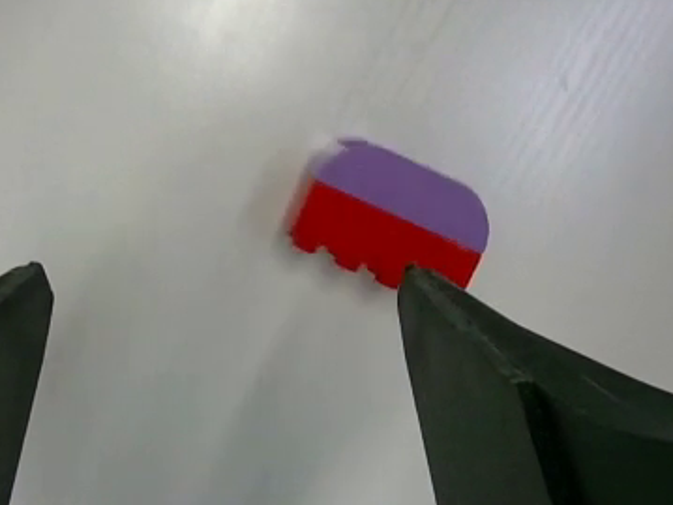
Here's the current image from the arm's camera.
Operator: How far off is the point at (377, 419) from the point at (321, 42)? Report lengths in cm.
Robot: 14.5 centimetres
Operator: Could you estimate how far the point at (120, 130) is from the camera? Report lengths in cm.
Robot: 25.8 centimetres
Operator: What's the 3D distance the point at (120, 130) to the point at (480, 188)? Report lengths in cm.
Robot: 13.5 centimetres
